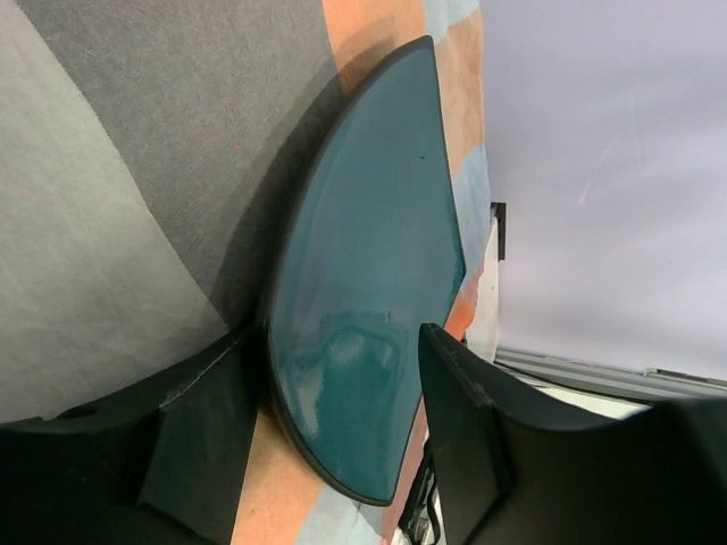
Query: Check: the cloth at pixel 136,170 nearer than 0.2 meters to camera?
Result: yes
Query: distance camera point 125,169
Give it in m. Reply in plain English.
Result: Somewhere near 0.094 meters.
Query: Estimate the distance between the camera and point 342,189. Give it in m. Reply in plain English.
Result: 0.160 meters or so.
Query: Can you estimate how far the cloth at pixel 136,170 is from point 35,287 (m)? Reply in plain English.
Result: It comes to 0.032 meters.
Query: Range to point 64,279 (m)? Reply in plain English.
Result: The depth is 0.085 meters.
